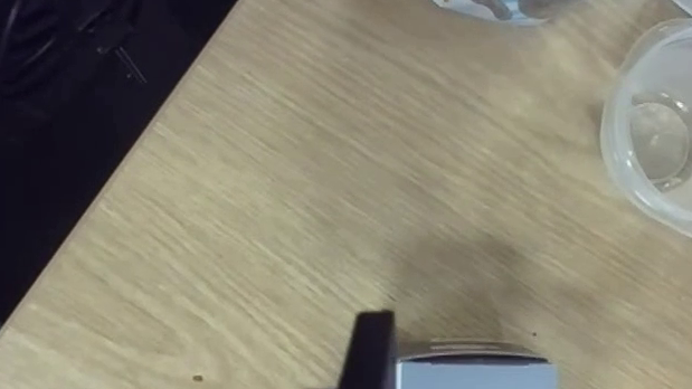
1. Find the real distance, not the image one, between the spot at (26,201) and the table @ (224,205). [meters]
roughly 0.776 m
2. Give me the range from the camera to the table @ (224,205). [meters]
roughly 0.404 m
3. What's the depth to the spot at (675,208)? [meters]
roughly 0.348 m
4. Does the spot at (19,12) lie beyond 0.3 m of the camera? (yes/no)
yes
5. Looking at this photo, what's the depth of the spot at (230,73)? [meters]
roughly 0.407 m
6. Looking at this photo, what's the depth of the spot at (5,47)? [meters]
roughly 0.425 m
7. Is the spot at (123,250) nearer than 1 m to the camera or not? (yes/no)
yes
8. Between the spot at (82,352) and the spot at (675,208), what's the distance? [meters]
roughly 0.278 m
